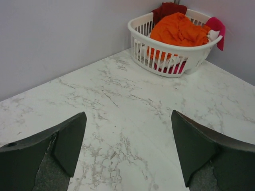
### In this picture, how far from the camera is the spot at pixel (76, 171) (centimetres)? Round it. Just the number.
40

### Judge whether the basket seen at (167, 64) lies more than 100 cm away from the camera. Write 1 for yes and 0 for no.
0

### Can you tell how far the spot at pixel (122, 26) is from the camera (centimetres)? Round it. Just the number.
70

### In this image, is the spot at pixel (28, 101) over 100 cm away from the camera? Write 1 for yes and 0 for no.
0

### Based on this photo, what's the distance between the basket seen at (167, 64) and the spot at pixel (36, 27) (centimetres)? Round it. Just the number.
46

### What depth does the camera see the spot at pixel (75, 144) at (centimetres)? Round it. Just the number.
12

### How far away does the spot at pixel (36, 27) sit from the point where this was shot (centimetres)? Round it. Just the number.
48

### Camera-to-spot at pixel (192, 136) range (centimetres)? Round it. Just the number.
10

